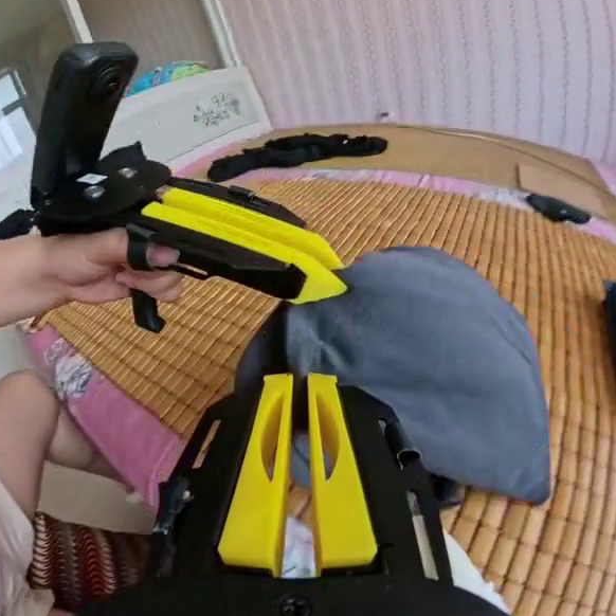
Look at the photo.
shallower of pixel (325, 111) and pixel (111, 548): pixel (111, 548)
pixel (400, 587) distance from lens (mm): 36
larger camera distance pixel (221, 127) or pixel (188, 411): pixel (221, 127)
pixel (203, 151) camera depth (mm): 1565
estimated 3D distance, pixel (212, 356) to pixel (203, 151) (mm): 1564
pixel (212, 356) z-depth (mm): 430
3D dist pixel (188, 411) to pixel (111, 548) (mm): 402
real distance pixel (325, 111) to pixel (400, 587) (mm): 2114
